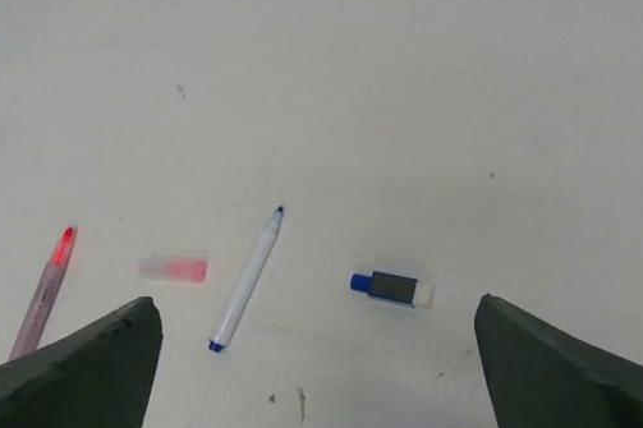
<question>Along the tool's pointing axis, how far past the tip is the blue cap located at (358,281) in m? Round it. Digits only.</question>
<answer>0.08</answer>
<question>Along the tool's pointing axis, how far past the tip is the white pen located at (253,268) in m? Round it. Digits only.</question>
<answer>0.10</answer>
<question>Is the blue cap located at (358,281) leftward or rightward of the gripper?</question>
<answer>right</answer>
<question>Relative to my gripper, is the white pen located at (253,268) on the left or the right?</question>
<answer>left</answer>
